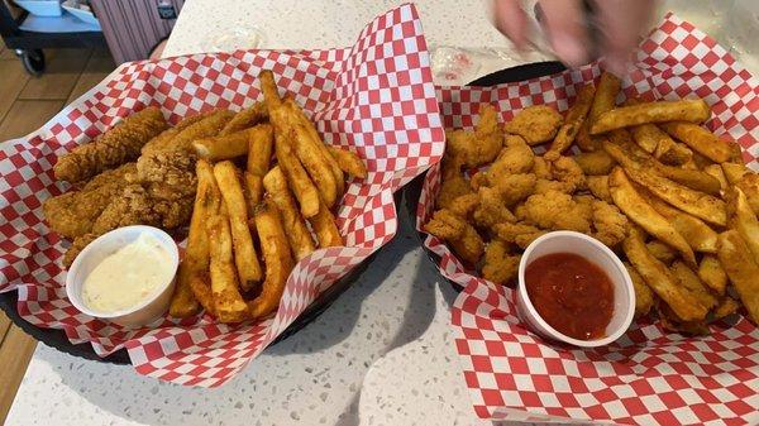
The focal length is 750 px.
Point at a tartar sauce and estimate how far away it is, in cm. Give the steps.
Position in the image: (128, 276)
Edge pixels: (86, 304), (166, 250)
Size in pixels = sqrt((166 - 86)**2 + (304 - 250)**2) = 97 px
Actual size ~ 5.6 cm
Depth = focal length * actual size / size in pixels = 750 * 5.6 / 97 = 43.3 cm
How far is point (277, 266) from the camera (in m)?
0.422
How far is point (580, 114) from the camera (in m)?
0.498
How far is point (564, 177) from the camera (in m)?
0.477
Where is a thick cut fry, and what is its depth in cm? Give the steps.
Position in the image: (196, 240)
Edge pixels: (181, 317), (210, 164)
Size in pixels = sqrt((210 - 181)**2 + (317 - 164)**2) = 156 px
Actual size ~ 9.3 cm
Depth = focal length * actual size / size in pixels = 750 * 9.3 / 156 = 44.7 cm
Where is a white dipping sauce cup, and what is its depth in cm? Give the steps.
Position in the image: (593, 257)
Edge pixels: (525, 250), (631, 319)
Size in pixels = sqrt((631 - 525)**2 + (319 - 250)**2) = 126 px
Actual size ~ 7.0 cm
Depth = focal length * actual size / size in pixels = 750 * 7.0 / 126 = 41.7 cm
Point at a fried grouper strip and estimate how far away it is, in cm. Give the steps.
Position in the image: (111, 147)
Edge pixels: (56, 177), (162, 116)
Size in pixels = sqrt((162 - 56)**2 + (177 - 116)**2) = 122 px
Actual size ~ 8.1 cm
Depth = focal length * actual size / size in pixels = 750 * 8.1 / 122 = 49.8 cm
